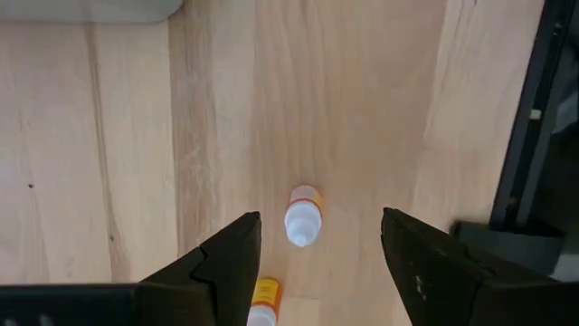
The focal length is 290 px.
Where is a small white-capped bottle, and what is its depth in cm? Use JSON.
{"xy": [304, 207], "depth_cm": 13.7}
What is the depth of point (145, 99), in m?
0.16
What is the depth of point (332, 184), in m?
0.17
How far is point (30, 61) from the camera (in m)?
0.16
